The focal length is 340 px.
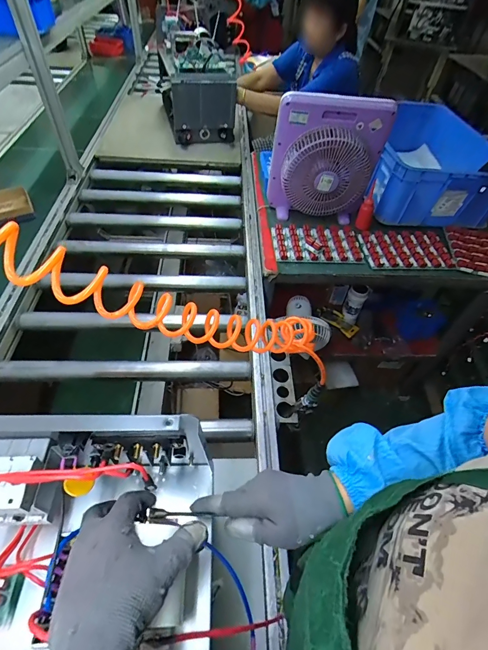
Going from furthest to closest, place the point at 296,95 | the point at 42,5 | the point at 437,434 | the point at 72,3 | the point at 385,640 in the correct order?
the point at 72,3, the point at 42,5, the point at 296,95, the point at 437,434, the point at 385,640

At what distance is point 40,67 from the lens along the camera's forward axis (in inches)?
38.51

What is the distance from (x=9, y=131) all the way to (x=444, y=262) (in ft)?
5.653

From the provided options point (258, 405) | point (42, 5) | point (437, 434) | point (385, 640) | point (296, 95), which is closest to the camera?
point (385, 640)

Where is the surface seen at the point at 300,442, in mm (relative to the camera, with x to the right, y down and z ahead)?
(224, 462, 1350)

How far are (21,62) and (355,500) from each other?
132.2 centimetres

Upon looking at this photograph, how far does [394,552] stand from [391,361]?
122.4 centimetres

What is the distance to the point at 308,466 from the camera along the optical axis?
4.295ft

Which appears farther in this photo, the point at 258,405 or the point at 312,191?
the point at 312,191

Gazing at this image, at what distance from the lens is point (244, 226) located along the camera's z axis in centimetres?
117.5

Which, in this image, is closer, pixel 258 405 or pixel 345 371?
pixel 258 405

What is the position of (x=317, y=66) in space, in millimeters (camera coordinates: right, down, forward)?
(323, -1135, 1502)

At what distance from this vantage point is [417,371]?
1.400 meters

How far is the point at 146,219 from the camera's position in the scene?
3.808 feet

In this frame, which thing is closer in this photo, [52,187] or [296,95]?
[296,95]

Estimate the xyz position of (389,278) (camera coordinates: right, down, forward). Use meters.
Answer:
(0.424, -0.136, 0.999)

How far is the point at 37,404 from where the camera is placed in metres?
1.030

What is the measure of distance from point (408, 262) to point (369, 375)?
0.605 m

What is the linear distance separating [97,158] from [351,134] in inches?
38.96

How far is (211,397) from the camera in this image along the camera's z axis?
1.239 meters

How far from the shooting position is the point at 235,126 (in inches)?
61.55

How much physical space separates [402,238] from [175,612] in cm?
110.7

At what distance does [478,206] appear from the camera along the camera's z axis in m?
1.087
